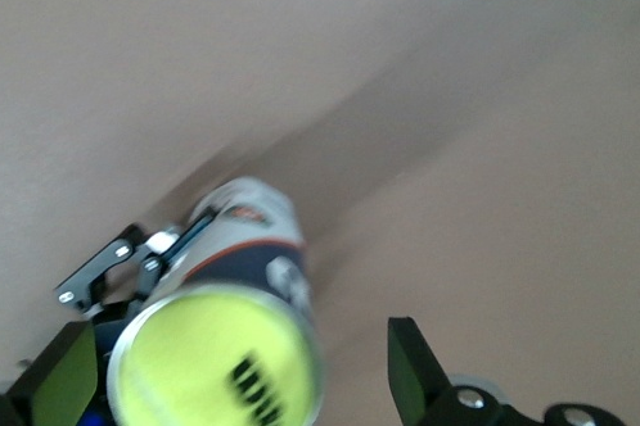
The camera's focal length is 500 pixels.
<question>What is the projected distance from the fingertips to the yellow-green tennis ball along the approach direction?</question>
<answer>1.0 cm</answer>
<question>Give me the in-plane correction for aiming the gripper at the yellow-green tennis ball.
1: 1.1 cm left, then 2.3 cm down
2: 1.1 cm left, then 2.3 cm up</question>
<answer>1</answer>
